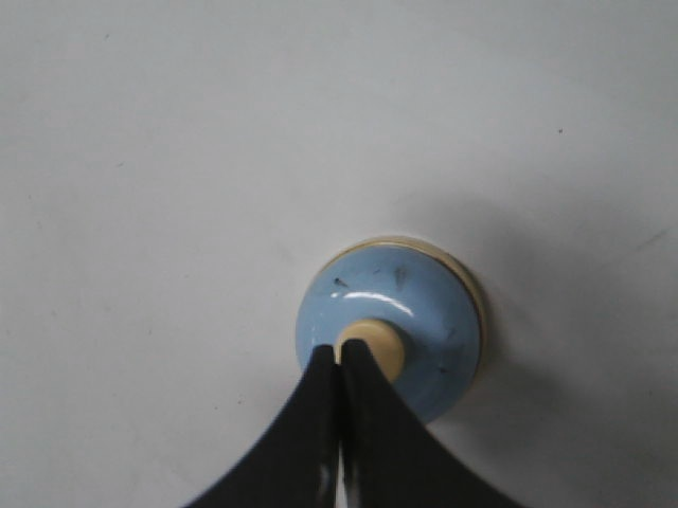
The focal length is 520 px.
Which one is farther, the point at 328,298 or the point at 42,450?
the point at 42,450

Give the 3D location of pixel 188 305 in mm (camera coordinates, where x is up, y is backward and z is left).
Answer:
(-25, -208, 59)

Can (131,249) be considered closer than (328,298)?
No

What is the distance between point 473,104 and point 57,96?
169 millimetres

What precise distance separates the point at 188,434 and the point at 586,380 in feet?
0.489

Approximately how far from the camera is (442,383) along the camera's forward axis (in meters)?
0.152

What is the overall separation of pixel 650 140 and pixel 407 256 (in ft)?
0.282

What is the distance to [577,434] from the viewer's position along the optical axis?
0.569ft

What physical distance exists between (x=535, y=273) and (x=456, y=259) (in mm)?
26

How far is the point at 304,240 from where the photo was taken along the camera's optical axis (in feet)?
0.639

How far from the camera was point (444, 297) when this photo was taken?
0.508 ft

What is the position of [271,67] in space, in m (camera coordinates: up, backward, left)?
(0.066, -0.197, 0.024)

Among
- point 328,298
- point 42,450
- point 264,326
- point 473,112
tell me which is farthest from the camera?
point 42,450

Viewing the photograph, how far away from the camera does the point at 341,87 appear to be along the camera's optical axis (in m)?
0.190

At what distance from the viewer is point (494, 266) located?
0.586 ft

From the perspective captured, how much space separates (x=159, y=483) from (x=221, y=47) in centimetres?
17.5

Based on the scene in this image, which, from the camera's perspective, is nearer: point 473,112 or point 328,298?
point 328,298

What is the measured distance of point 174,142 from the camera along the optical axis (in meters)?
0.207

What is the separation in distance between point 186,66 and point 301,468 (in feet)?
0.580

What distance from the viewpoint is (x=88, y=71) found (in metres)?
0.216

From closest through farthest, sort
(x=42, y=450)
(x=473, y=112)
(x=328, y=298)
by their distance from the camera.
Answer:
(x=328, y=298), (x=473, y=112), (x=42, y=450)

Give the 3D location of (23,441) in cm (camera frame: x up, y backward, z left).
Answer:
(-8.7, -22.9, 13.6)

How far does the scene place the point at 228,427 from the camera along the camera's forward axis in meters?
0.205
